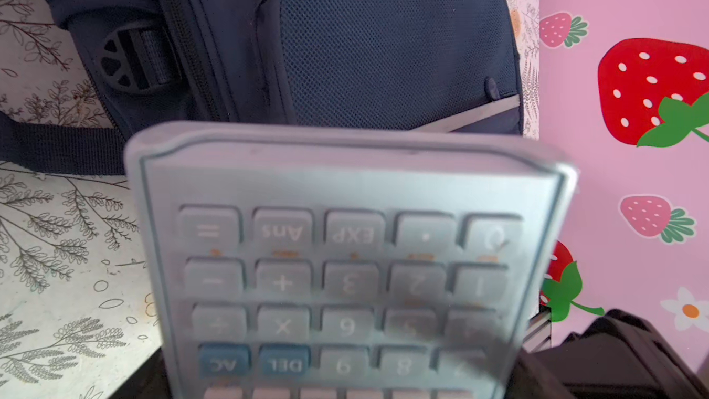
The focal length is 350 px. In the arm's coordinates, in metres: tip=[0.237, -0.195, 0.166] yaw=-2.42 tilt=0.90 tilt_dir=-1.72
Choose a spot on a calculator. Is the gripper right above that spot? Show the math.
Calculator: pixel (342, 261)
Where the gripper would land: (337, 357)
Error right in the picture ≈ -0.023 m
Error up in the picture ≈ 0.031 m
Picture right, in the arm's axes = (cos(yaw), sin(yaw)) = (cos(-2.42), sin(-2.42)) = (-0.751, -0.661)
Picture up, in the arm's axes = (-sin(yaw), cos(yaw)) = (0.661, -0.751)
Move = error right * picture right + error up * picture up = -0.023 * (-0.751, -0.661) + 0.031 * (0.661, -0.751) = (0.038, -0.008) m
Goal = tip + move = (0.237, -0.195) + (0.038, -0.008) = (0.275, -0.203) m
Length of the move = sqrt(0.038^2 + (-0.008)^2) = 0.039 m
Lined up (within 0.02 m)? 0.039 >= 0.02, so no
